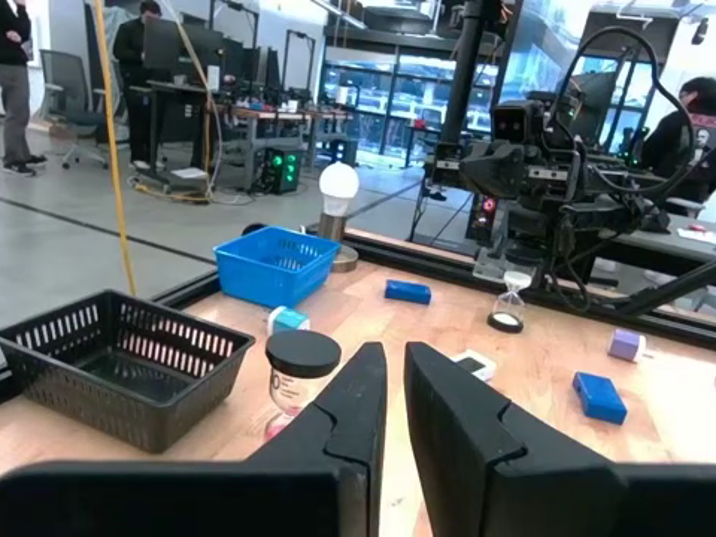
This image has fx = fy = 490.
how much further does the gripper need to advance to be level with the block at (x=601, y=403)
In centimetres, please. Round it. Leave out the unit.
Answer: 28
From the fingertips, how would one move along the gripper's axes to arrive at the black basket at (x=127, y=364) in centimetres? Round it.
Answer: left 20, then down 16, then forward 26
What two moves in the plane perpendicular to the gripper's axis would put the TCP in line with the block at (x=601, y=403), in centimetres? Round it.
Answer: right 22, then down 21
